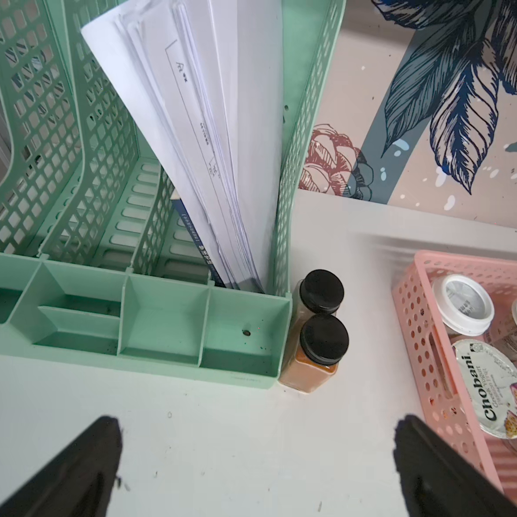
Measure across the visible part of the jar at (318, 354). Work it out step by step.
Actual size ≈ 3.7 cm
Edge pixels: (298, 345), (337, 364)
Size in pixels = √((337 − 298)² + (364 − 345)²) = 43 px
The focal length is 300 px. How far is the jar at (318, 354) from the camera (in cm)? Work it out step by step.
Distance from the camera = focal length × actual size ÷ size in pixels = 300 × 3.7 ÷ 43 = 25.8 cm
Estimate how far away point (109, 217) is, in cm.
41.8
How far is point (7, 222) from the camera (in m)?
0.336
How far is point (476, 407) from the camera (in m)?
0.304
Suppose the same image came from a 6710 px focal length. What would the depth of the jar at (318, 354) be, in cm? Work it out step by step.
Distance from the camera = focal length × actual size ÷ size in pixels = 6710 × 3.7 ÷ 43 = 577.4 cm
